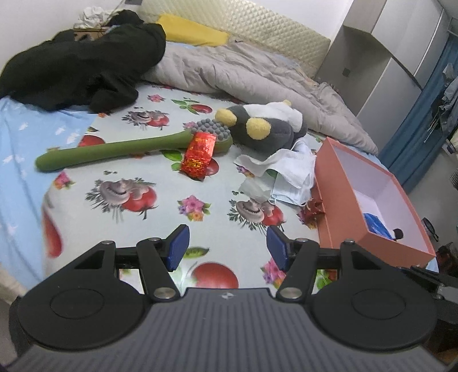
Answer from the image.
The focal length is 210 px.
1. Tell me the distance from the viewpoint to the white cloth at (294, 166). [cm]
About 50.0 centimetres
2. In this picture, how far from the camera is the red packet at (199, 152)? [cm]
About 44.0 centimetres
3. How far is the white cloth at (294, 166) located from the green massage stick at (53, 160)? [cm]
About 52.2 centimetres
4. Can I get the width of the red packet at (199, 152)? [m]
About 0.056 metres
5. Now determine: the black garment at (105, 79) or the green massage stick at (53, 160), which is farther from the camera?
The black garment
